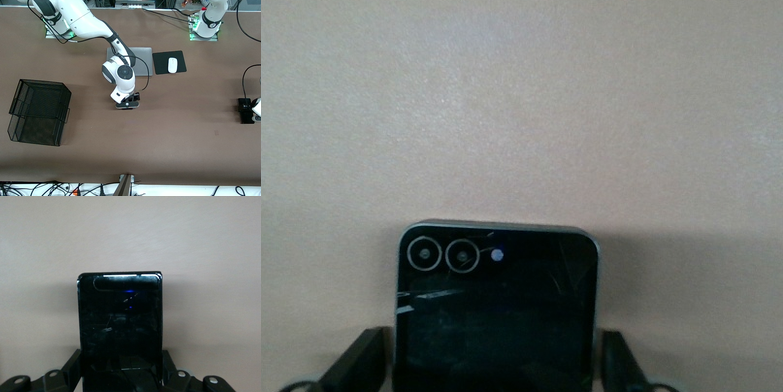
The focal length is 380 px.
### How far is the small black flip phone at (495, 329) displaced vertically from the end effector's aim, in the end effector frame in inches? Answer in JSON. Positive means up.
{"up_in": 0.8}

### Looking at this photo, what's the depth of the small black flip phone at (495, 329) in inches? Answer in JSON.
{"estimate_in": 5.2}

